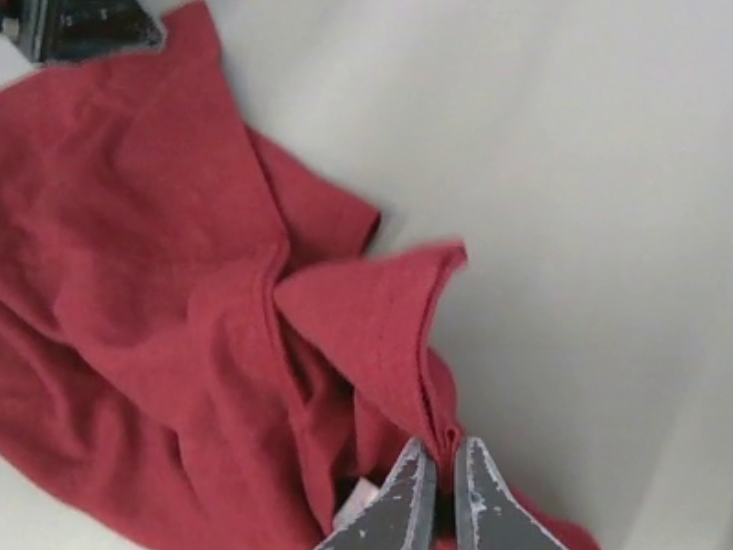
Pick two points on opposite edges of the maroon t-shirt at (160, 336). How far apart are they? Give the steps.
Physical size ≈ 22.6 cm
Endpoints: (29, 478), (313, 173)
Apparent size = √((313 − 29)² + (478 − 173)²) = 417 px
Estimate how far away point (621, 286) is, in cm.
40.4
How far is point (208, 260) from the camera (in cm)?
39.3
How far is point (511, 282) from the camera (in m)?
0.407
